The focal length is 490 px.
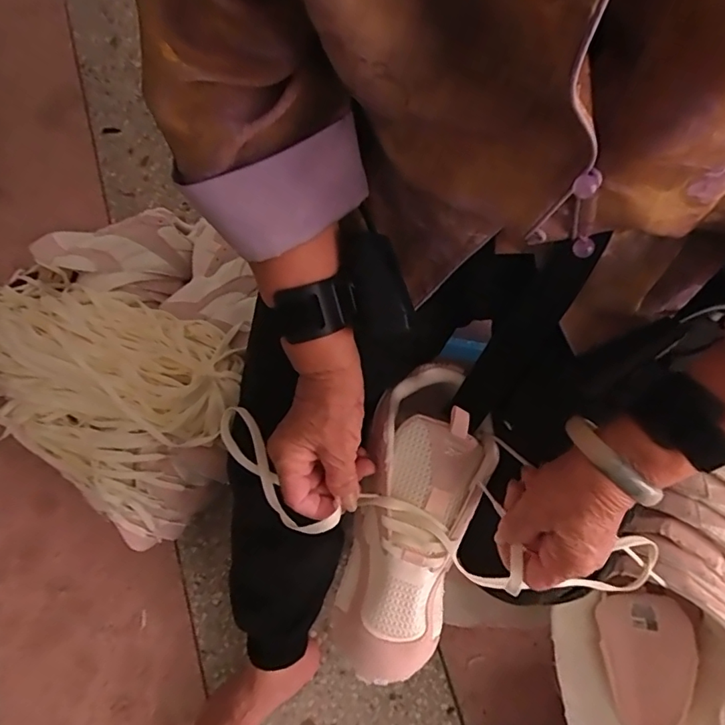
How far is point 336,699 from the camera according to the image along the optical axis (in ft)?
2.154

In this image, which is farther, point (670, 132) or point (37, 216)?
point (37, 216)

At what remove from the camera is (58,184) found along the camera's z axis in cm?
97.7

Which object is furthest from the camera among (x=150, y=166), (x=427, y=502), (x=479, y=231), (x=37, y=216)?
(x=37, y=216)

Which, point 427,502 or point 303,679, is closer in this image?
point 427,502

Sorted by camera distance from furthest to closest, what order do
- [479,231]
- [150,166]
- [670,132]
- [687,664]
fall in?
[150,166] → [687,664] → [479,231] → [670,132]

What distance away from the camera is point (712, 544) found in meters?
0.447

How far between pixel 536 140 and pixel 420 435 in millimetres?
228

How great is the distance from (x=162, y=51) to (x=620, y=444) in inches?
13.06

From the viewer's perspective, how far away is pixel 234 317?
64.0cm

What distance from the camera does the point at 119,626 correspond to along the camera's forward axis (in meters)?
0.688

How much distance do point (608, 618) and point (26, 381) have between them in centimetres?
72.1

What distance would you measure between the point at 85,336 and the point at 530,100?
0.590 meters

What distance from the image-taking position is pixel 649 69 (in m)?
0.184

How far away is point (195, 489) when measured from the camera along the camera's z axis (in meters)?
0.609

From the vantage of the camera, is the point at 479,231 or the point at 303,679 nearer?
the point at 479,231

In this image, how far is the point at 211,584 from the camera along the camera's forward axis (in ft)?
2.282

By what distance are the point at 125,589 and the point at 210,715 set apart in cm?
20.8

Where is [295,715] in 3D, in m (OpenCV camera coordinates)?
(-0.090, 0.477, 0.652)

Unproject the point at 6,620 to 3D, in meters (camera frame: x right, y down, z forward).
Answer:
(-0.510, 0.370, 0.690)

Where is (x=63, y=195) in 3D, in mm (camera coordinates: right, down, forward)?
(-608, -339, 992)

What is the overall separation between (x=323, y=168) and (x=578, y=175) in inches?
5.73

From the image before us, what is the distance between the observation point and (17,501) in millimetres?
724
